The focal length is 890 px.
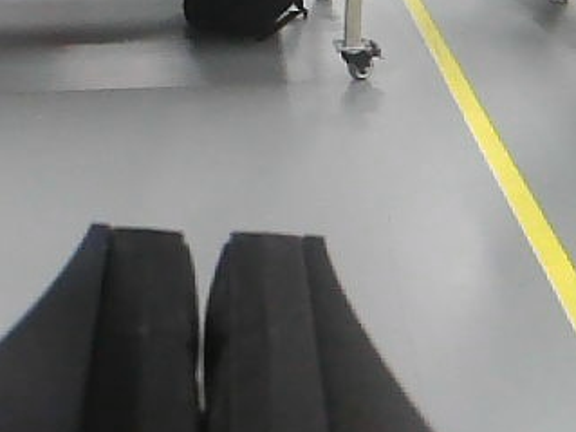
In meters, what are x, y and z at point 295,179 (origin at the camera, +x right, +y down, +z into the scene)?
(0.017, -0.076, 1.905)

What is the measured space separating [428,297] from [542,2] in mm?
1552

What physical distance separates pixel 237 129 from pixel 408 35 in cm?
75.1

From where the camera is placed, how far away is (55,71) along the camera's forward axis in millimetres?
2337

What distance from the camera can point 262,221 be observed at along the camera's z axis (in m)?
1.787

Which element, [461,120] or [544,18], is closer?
[461,120]

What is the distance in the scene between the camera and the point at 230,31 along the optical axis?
2.585 m

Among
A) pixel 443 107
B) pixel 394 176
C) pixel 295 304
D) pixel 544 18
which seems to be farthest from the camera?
pixel 544 18

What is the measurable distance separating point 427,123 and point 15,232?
98.2cm

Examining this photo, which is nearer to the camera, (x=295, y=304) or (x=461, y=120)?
(x=295, y=304)

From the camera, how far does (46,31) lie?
257.8 centimetres

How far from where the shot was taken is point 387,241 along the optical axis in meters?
1.737

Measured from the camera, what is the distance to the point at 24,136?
203.7 cm

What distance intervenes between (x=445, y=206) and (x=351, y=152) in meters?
0.266

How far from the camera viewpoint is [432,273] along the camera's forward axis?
1655 millimetres

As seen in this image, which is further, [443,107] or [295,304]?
[443,107]

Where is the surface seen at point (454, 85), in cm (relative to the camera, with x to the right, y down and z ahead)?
(41.8, -33.0, 230.6)

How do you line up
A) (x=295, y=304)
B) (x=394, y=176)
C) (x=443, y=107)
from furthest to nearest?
(x=443, y=107) → (x=394, y=176) → (x=295, y=304)

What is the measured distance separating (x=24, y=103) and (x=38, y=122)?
0.109 m

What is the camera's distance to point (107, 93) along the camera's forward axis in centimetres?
223.5

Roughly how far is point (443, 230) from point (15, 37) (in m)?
1.437

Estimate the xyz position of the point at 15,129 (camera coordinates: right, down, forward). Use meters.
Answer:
(-0.642, -0.200, 2.062)

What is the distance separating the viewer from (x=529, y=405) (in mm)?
1405
